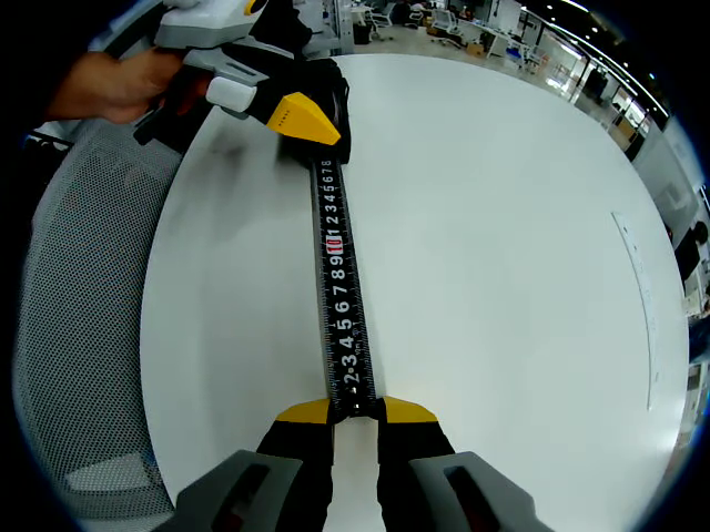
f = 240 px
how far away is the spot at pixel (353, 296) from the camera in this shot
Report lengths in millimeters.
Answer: 125
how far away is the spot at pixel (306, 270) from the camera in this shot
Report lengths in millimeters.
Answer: 149
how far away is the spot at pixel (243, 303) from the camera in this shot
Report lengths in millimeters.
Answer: 144
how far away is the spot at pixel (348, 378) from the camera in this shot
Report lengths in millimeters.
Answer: 108
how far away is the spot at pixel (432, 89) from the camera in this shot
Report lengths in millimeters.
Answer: 220
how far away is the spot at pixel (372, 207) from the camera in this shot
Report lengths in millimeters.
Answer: 162
